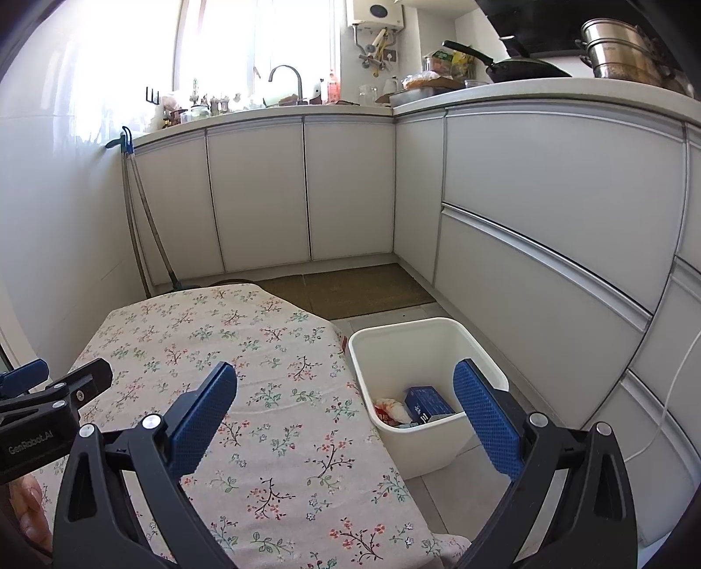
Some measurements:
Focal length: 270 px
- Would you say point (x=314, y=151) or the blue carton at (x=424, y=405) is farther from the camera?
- That's point (x=314, y=151).
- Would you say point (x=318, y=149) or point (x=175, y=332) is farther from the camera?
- That's point (x=318, y=149).
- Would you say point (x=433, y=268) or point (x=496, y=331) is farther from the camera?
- That's point (x=433, y=268).
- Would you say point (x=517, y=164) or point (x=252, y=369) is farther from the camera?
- That's point (x=517, y=164).
